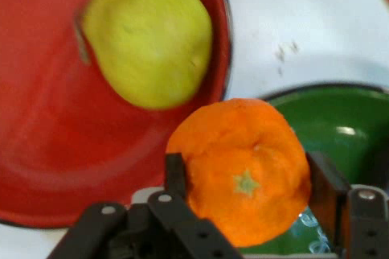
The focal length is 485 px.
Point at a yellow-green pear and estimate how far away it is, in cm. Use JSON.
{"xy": [147, 42], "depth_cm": 28.0}
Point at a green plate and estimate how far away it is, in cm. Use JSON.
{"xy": [349, 117], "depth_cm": 33.2}
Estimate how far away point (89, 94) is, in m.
0.35
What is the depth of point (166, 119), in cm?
34.6
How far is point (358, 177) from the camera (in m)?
0.33
